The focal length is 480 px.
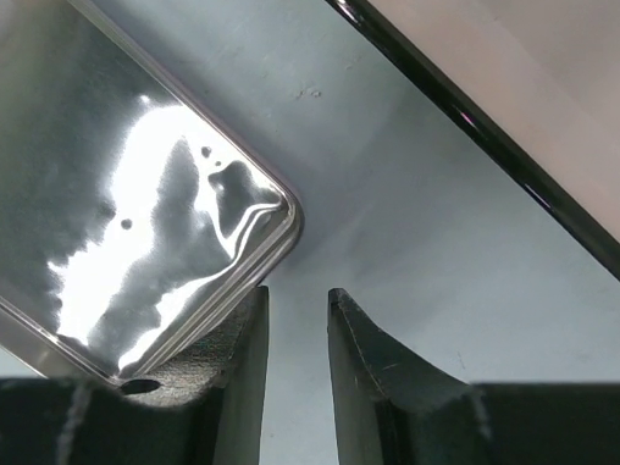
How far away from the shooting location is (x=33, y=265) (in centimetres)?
16.6

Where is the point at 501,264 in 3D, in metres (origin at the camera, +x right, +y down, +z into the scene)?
(0.059, 0.010, 0.148)

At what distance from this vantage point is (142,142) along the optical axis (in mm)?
144

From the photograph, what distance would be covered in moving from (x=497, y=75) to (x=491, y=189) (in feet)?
0.106

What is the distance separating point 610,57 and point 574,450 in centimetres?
12.0

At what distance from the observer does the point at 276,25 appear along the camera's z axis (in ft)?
0.423

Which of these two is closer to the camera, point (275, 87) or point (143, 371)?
point (275, 87)

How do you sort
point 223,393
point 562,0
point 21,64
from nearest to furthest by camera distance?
point 223,393 → point 562,0 → point 21,64

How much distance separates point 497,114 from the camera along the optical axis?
127 mm

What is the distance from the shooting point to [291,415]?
0.594 ft

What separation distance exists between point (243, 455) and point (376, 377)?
0.028m

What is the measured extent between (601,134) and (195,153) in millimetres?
113

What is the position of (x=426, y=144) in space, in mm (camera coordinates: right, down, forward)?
(33, -25, 136)

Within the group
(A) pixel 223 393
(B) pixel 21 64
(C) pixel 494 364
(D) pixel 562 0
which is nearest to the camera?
(A) pixel 223 393

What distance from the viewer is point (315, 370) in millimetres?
171

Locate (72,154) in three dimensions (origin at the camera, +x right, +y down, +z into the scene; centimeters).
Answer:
(-7.5, -2.5, 14.8)

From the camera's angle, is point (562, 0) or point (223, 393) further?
point (562, 0)

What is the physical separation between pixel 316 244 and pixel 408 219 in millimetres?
30

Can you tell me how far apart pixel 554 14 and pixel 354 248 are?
0.267 feet

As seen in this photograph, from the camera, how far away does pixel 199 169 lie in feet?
0.477

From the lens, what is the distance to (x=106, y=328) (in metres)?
0.173

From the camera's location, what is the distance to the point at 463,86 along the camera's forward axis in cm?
12.5

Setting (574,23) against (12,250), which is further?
(12,250)
